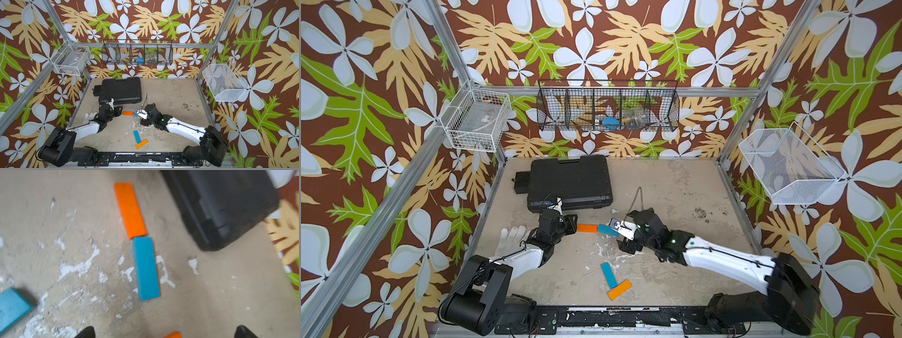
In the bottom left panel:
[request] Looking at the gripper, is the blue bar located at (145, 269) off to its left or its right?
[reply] left
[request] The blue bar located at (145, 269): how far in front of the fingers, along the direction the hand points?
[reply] approximately 118 mm
